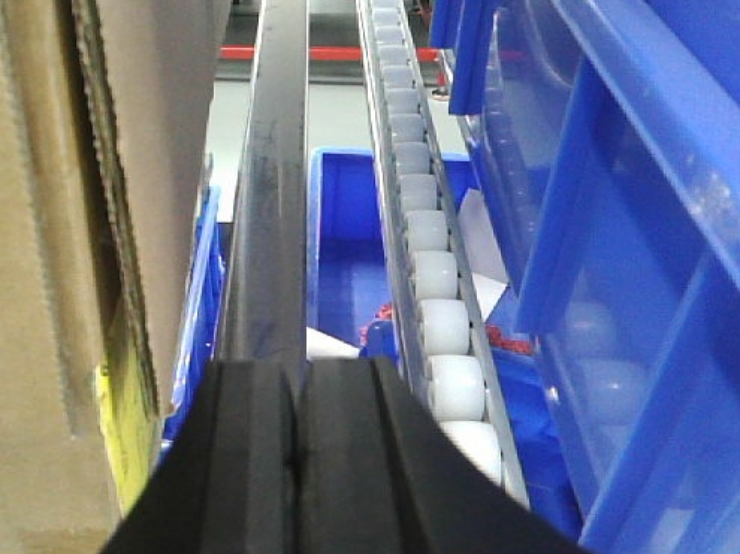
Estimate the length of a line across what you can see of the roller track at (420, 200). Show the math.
Physical size ≈ 4.5 cm
Edges: (379, 211), (450, 193)
Size in the image = √((450 − 379)² + (211 − 193)²) = 73 px
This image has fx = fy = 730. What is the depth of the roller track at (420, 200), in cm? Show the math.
Distance = focal length × physical size ÷ size in the image = 730 × 4.5 ÷ 73 = 45.0 cm
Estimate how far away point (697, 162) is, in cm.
17.0
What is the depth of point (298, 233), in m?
0.362
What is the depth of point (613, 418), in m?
0.267
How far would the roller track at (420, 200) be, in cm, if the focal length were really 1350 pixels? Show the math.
Distance = focal length × physical size ÷ size in the image = 1350 × 4.5 ÷ 73 = 83.2 cm
